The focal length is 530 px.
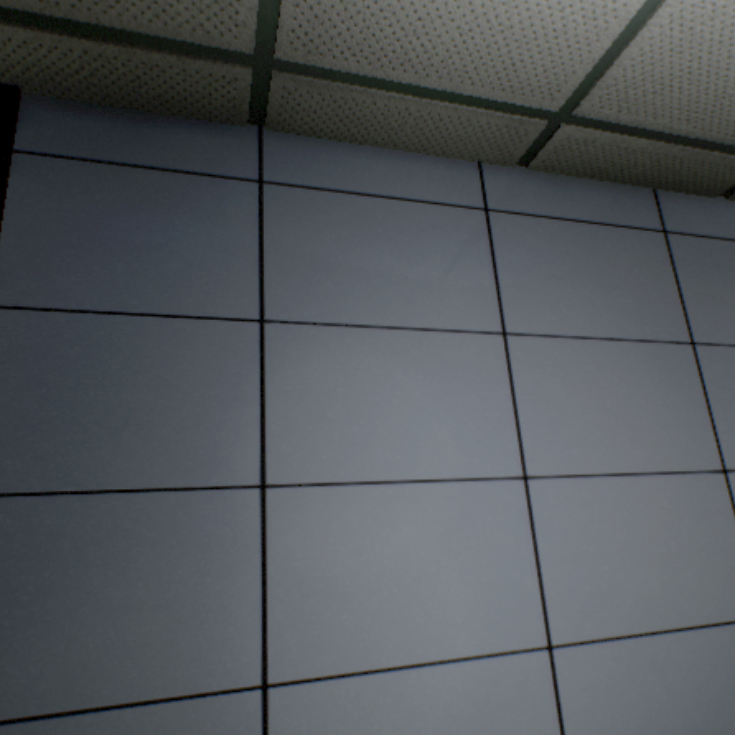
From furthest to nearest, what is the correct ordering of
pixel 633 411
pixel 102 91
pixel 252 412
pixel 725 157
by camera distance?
pixel 725 157 → pixel 633 411 → pixel 102 91 → pixel 252 412

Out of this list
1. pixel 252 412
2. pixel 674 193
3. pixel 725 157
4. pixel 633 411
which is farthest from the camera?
pixel 674 193

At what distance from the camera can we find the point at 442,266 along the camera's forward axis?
5.98 feet

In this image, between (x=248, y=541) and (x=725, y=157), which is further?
(x=725, y=157)

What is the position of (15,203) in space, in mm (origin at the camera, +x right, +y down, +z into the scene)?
(-984, -456, 1486)

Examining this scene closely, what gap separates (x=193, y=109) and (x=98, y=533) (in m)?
1.30

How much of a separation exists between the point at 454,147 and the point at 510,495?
124cm

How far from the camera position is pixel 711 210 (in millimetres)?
2308

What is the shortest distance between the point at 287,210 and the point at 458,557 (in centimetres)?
120

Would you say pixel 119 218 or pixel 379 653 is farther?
pixel 119 218

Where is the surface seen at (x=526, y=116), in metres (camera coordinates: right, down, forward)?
(0.54, -0.86, 1.83)

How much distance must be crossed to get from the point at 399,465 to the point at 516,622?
0.56 m

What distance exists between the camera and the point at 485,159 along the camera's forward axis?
78.9 inches

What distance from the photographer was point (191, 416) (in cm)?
143

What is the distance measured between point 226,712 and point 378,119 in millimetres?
1781

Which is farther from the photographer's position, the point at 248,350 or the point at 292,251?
the point at 292,251

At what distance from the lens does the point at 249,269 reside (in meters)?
1.62

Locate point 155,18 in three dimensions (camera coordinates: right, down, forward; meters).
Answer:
(-0.56, -0.91, 1.41)

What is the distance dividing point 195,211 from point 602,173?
157cm

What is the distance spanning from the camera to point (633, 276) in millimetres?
2058

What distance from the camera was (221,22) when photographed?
143 cm

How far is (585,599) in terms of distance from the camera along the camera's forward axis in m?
1.58

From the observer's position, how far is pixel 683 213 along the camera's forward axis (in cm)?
225
